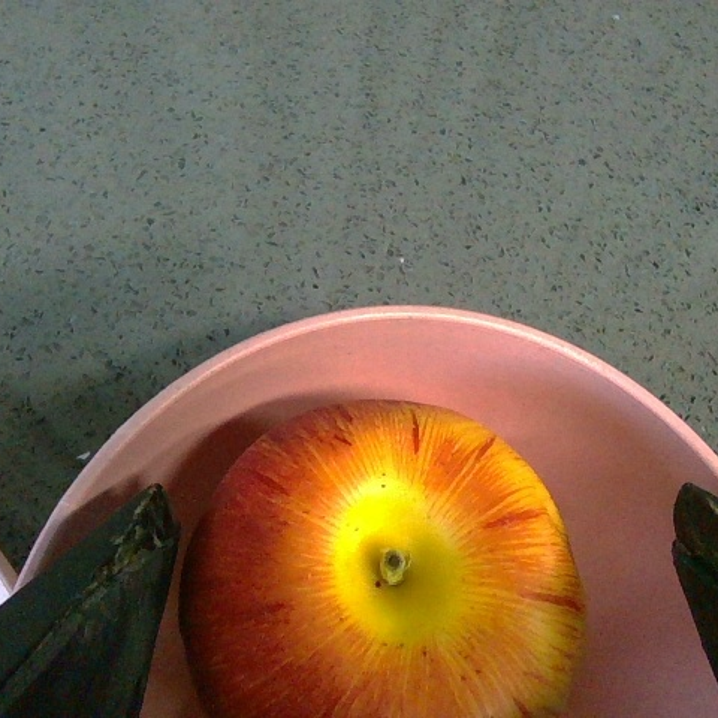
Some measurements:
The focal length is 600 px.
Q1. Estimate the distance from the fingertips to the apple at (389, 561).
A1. roughly 1.6 cm

